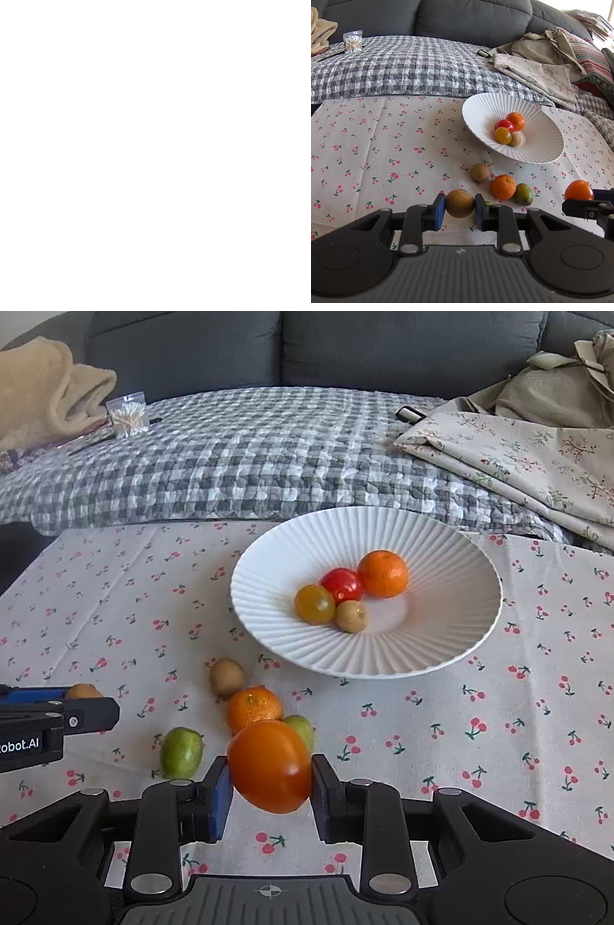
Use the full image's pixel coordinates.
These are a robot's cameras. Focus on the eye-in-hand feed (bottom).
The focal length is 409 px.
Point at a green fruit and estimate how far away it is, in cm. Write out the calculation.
Pixel: (181, 752)
Opposite edges: (160, 750), (202, 758)
Span in the image = sqrt((202 - 160)^2 + (758 - 750)^2) = 43 px
Real span: about 2.8 cm
Depth = focal length * real span / span in the image = 409 * 2.8 / 43 = 26.6 cm
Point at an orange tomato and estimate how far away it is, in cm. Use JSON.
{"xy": [269, 766], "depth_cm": 12.8}
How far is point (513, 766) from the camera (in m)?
0.227
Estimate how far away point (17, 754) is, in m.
0.131
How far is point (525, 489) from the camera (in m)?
0.363
